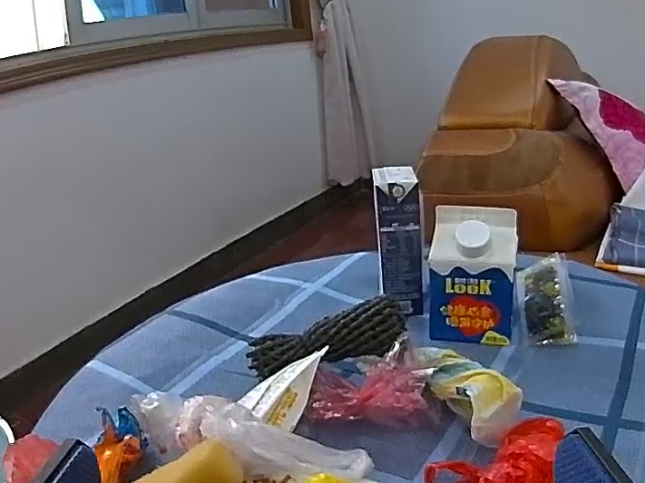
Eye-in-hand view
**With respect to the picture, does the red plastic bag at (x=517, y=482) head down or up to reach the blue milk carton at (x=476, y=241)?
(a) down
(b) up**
b

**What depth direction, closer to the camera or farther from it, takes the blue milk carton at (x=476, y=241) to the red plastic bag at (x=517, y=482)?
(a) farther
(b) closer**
b

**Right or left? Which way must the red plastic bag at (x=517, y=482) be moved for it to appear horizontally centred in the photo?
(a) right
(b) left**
b

